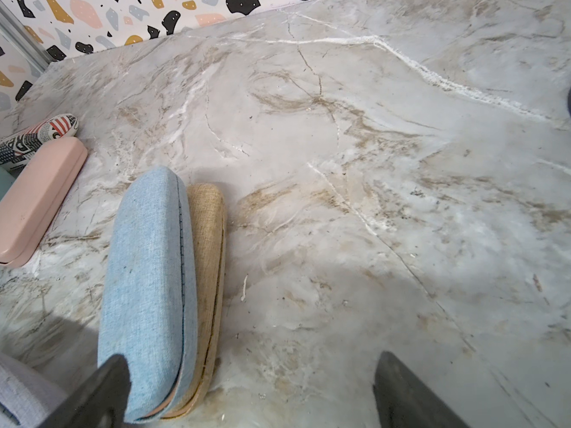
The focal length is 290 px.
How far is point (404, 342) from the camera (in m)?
0.17
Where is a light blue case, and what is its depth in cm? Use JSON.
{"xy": [149, 288], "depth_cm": 16.4}
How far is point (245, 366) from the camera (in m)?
0.19
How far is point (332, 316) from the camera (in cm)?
18.8
